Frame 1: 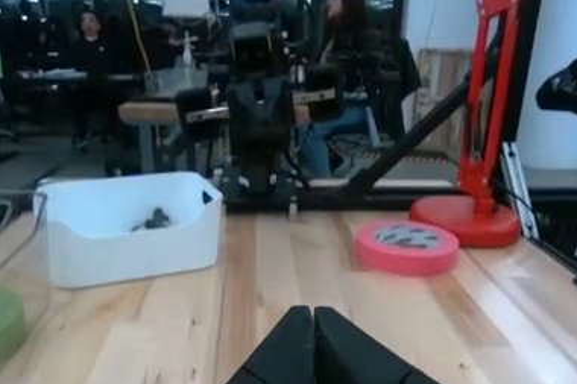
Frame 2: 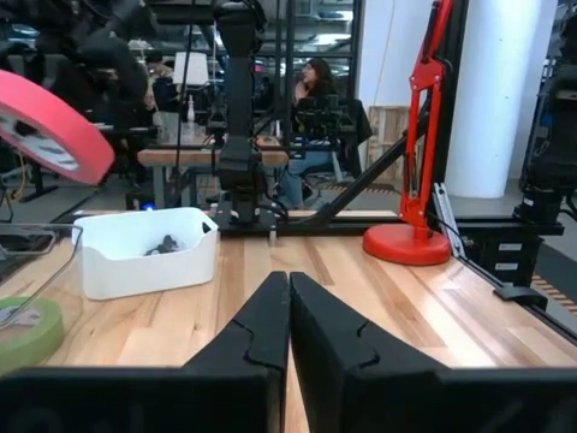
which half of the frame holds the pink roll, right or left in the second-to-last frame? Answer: right
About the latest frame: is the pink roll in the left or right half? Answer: left
